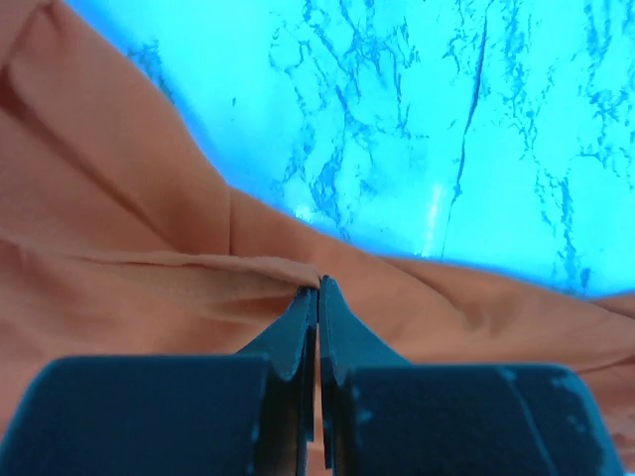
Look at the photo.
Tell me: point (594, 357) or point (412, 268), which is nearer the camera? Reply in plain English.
The closer one is point (412, 268).

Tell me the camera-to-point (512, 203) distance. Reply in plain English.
Around 0.220 metres.

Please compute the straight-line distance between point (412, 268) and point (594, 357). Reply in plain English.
It comes to 0.159 metres.

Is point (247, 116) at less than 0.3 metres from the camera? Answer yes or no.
yes

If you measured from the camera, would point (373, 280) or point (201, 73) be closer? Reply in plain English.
Point (201, 73), by the look of it.

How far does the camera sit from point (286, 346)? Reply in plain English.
About 0.083 metres.

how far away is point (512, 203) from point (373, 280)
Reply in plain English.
Roughly 0.096 metres in a straight line.

